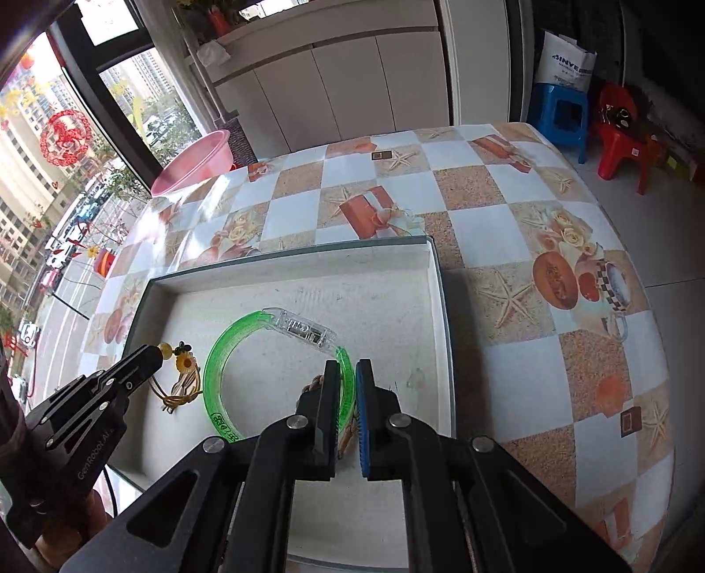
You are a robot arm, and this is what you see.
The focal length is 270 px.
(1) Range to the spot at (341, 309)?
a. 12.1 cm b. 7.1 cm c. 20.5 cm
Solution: c. 20.5 cm
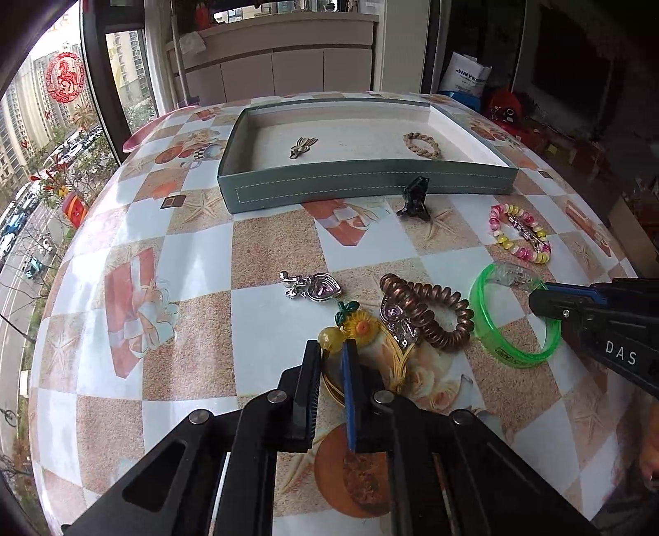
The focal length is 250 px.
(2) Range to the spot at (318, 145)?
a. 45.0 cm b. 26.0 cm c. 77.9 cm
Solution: b. 26.0 cm
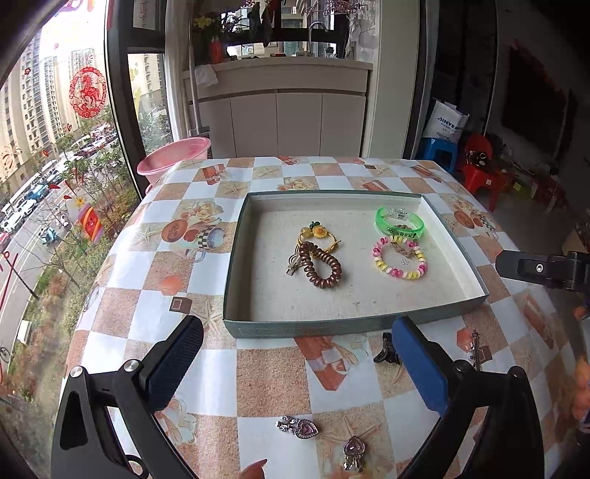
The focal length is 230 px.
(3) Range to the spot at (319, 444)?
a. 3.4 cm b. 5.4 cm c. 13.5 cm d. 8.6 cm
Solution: c. 13.5 cm
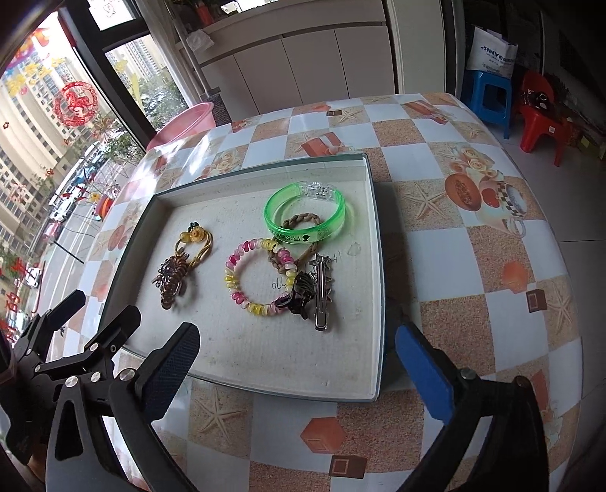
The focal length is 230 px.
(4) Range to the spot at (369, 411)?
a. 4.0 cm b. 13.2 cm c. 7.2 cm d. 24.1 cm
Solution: b. 13.2 cm
